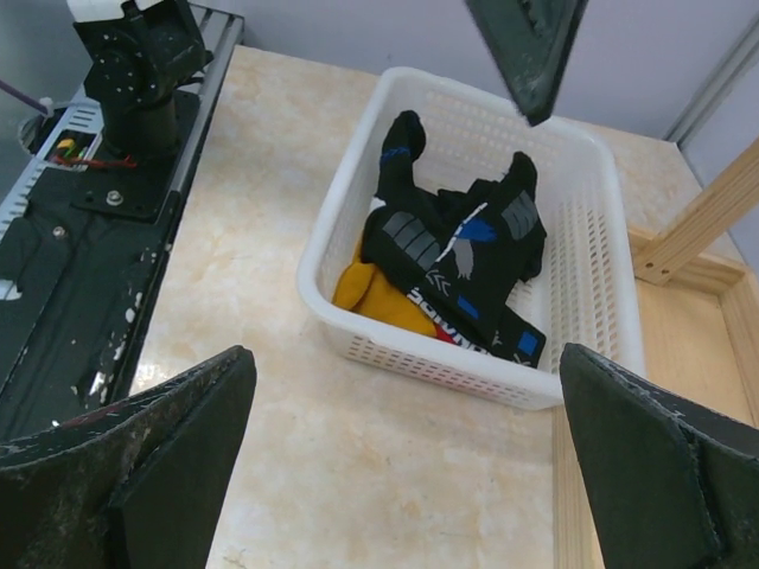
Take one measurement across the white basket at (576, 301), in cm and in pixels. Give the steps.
Actual size ≈ 26.5 cm
Edges: (326, 197), (635, 288)
Size in pixels = √((635 - 326)² + (288 - 197)²) = 322 px
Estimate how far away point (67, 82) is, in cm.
53.7
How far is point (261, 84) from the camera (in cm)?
63.6
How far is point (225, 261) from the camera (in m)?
0.463
